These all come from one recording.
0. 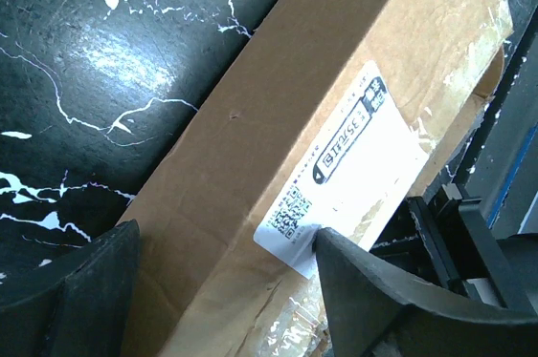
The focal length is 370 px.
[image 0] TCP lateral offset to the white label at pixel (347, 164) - Right by 4.5cm
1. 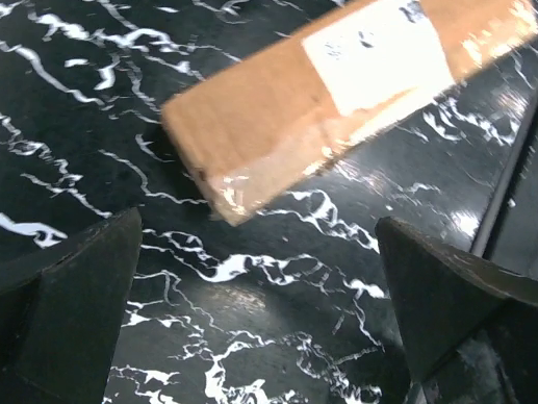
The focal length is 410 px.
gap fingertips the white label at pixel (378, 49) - 13.5cm
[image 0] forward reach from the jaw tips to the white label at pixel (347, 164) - 1.5cm
